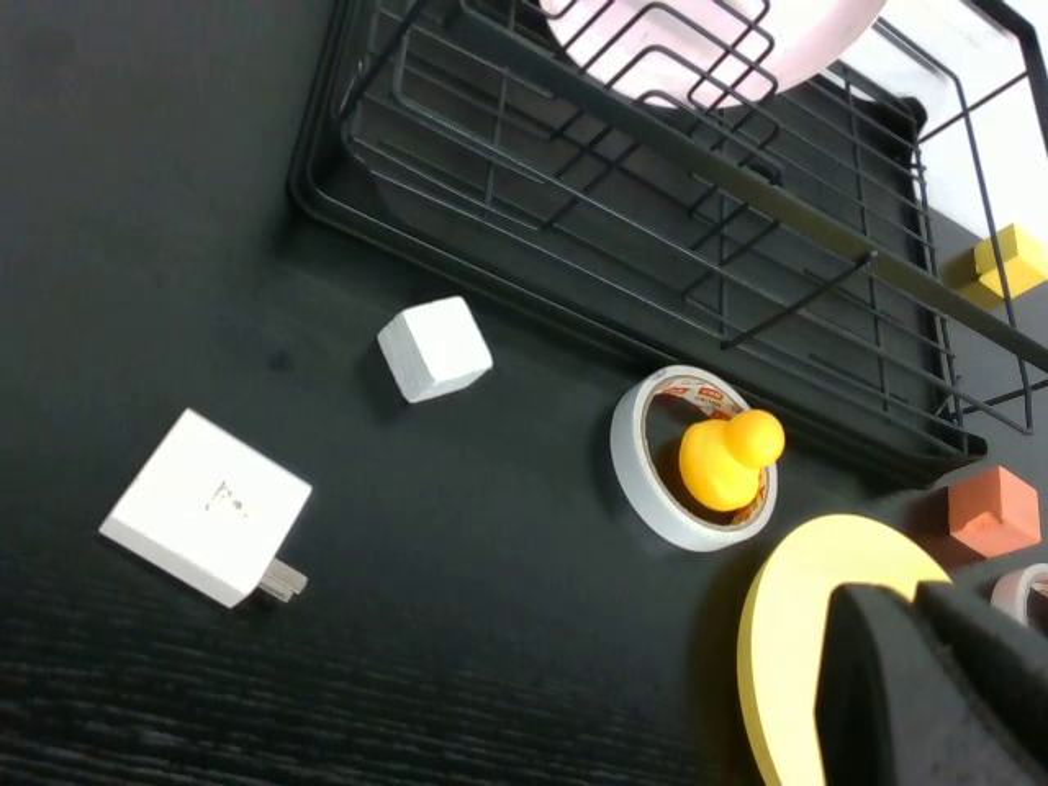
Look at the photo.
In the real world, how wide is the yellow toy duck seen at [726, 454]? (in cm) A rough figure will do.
5
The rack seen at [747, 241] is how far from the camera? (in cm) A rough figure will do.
61
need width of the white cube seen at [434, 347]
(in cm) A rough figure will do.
4
